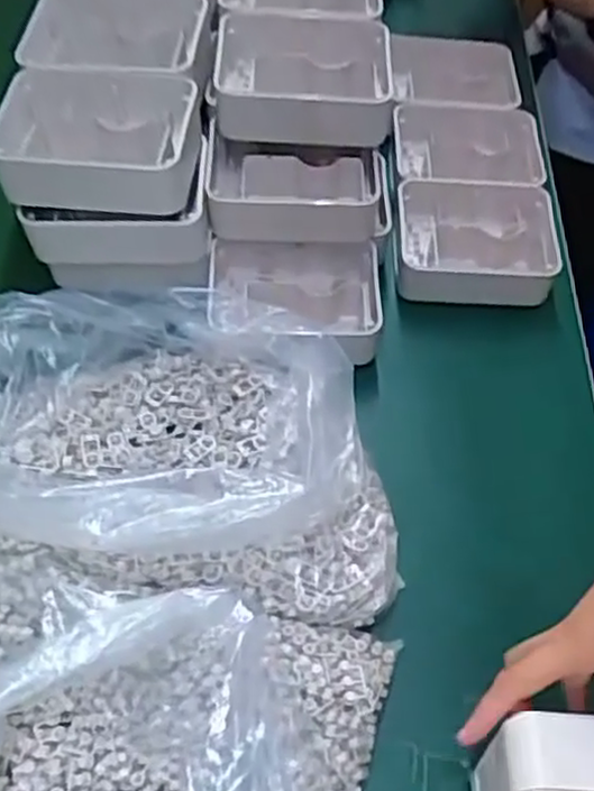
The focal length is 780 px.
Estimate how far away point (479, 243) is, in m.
0.619
